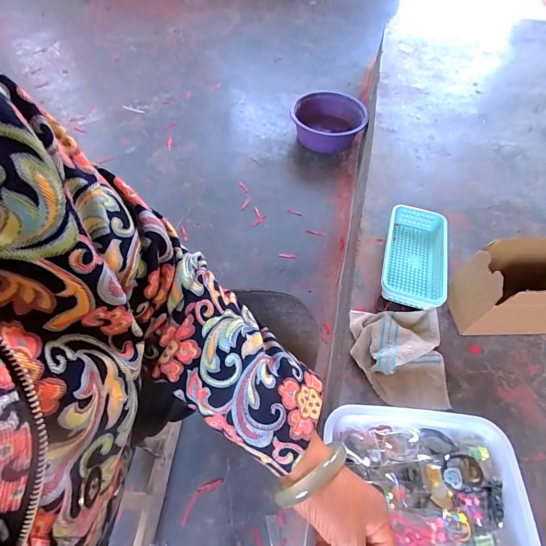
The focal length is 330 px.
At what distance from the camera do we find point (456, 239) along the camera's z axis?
31.74 inches

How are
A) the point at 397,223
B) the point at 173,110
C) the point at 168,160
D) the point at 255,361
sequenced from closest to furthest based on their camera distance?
1. the point at 255,361
2. the point at 397,223
3. the point at 168,160
4. the point at 173,110

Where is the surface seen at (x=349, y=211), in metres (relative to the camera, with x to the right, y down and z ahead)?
(0.267, -0.213, 1.144)

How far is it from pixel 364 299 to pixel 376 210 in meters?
0.267

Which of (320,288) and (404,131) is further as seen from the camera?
(404,131)

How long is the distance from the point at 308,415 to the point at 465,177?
3.016ft

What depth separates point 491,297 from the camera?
0.573 meters

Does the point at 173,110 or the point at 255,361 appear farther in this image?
the point at 173,110

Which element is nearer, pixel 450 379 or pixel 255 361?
pixel 255 361

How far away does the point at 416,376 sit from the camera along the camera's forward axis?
63.4cm

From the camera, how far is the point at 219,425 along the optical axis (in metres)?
0.302

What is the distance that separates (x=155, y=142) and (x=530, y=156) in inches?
51.93

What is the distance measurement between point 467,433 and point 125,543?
2.161ft

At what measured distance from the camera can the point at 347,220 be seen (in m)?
1.128

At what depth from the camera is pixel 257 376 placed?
29.4 centimetres

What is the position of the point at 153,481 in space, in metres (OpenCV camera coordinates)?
(-0.235, 0.409, 0.648)

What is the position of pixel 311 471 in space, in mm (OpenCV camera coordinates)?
(32, 167, 277)

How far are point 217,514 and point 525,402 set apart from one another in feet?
2.068

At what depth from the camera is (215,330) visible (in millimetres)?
302

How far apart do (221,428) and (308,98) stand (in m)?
1.285

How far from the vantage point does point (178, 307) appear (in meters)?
0.307

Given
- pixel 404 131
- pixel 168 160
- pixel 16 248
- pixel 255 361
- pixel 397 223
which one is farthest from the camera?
pixel 168 160

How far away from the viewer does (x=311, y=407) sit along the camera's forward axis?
0.305 m
